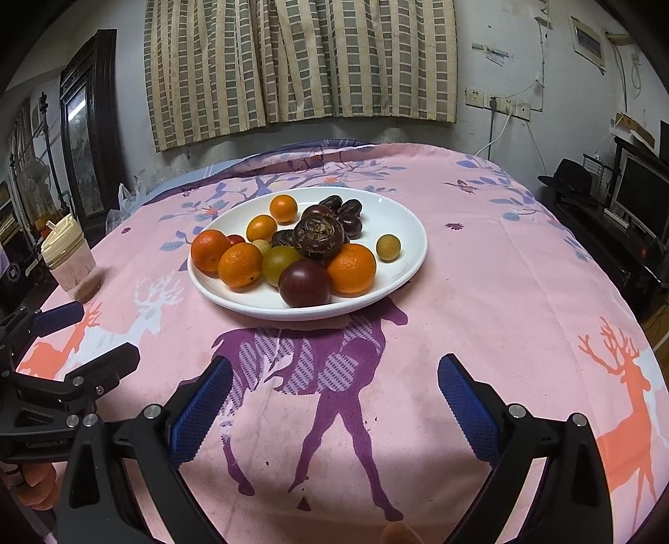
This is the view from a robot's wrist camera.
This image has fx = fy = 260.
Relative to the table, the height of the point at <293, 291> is 34 millimeters.
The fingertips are 46 millimeters off the table.
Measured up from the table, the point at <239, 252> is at 46 millimeters.
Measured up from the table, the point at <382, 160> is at 0 millimeters.
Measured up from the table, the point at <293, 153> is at 44 millimeters.
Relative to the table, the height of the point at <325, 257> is 43 millimeters.
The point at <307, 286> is 37 millimeters above the table.
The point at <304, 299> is 29 millimeters above the table.
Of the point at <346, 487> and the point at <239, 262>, the point at <346, 487> is lower.
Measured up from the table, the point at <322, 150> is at 40 millimeters.
